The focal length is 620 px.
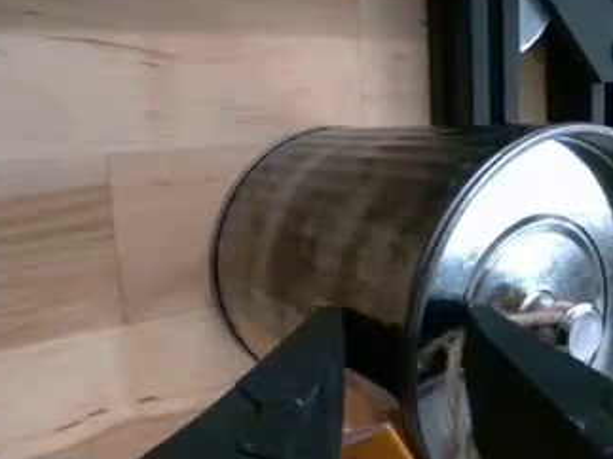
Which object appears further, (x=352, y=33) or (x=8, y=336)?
(x=352, y=33)

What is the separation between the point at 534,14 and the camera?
0.572 ft

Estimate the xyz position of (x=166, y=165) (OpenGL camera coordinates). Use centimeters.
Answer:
(-3.2, 1.5, -14.6)

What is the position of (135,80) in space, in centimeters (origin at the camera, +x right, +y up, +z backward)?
(-3.8, 3.3, -14.1)

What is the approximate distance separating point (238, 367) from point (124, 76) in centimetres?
7.6

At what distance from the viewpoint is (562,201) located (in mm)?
119

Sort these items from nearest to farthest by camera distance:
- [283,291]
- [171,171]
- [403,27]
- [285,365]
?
[285,365] < [283,291] < [171,171] < [403,27]

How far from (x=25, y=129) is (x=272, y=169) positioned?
53 mm

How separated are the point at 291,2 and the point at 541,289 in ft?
0.301

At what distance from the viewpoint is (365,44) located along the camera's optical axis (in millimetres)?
164

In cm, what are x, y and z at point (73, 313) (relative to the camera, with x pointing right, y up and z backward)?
(-5.2, -1.9, -14.2)

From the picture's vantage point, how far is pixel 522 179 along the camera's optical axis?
113 millimetres

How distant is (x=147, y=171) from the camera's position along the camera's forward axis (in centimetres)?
14.4

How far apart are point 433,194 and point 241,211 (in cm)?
5.6

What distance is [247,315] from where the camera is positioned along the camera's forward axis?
143 millimetres

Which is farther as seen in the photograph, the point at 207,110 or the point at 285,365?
the point at 207,110

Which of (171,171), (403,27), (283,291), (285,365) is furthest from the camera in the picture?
(403,27)

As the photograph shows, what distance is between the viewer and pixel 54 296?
5.50 inches

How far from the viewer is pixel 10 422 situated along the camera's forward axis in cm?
13.9

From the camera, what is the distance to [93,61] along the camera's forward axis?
5.37 inches

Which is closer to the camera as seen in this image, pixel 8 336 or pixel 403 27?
pixel 8 336

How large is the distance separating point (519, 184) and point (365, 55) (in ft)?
0.225

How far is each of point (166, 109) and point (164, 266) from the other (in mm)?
37
